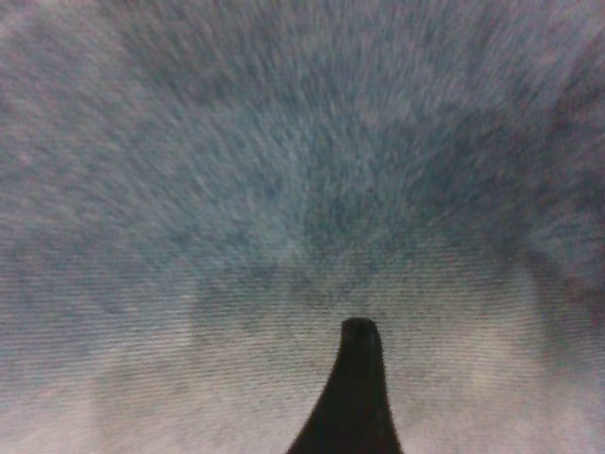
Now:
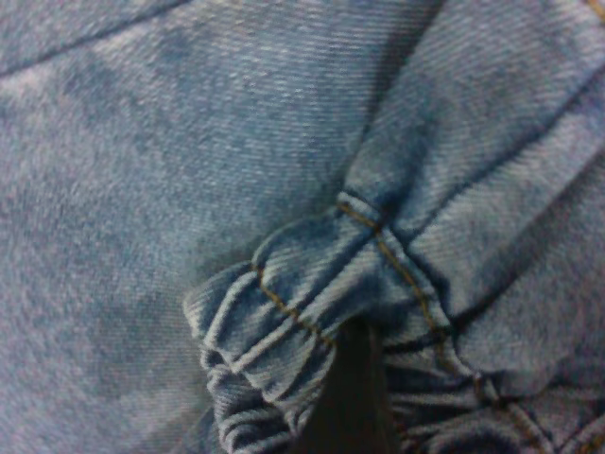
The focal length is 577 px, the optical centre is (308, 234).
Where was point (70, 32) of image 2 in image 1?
out of view
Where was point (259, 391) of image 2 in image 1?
out of view
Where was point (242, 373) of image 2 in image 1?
out of view
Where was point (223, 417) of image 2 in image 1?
out of view
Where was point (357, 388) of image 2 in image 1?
on the gripper
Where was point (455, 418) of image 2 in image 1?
out of view
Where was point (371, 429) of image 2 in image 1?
on the gripper
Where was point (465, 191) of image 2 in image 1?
out of view
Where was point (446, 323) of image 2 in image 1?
out of view
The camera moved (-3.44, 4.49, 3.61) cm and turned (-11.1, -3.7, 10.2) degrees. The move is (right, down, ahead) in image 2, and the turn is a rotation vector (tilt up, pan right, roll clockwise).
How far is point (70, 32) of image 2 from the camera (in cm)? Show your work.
Same point in image 1: out of view, so can't triangulate
Depth by eye ~ 10.6 cm
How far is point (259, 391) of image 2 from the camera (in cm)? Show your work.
Same point in image 1: out of view, so can't triangulate
Depth by eye ~ 12.3 cm
